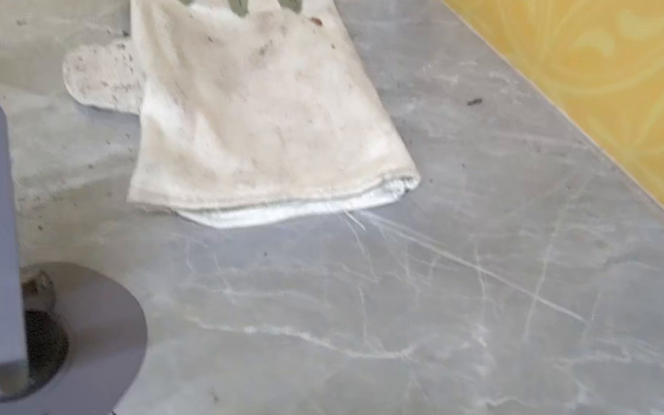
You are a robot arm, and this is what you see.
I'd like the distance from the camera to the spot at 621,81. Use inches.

13 inches.

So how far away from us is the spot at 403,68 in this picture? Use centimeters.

31 centimeters.

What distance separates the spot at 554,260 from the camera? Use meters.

0.21 meters.

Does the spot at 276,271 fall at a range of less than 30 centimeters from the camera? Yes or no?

Yes.

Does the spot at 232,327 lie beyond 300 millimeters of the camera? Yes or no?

No.

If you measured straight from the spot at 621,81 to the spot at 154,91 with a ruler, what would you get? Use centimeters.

28 centimeters.

